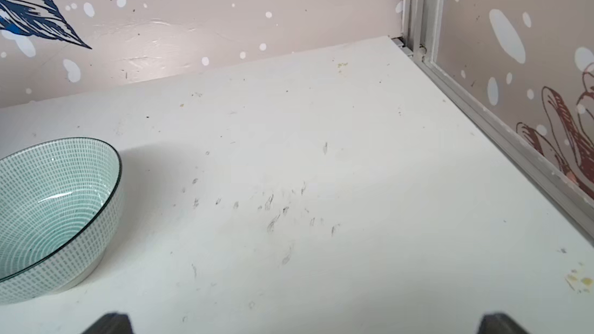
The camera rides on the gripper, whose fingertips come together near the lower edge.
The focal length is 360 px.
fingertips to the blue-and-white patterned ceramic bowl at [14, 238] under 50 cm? Yep.
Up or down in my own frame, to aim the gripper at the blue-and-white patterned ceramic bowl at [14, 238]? Down.
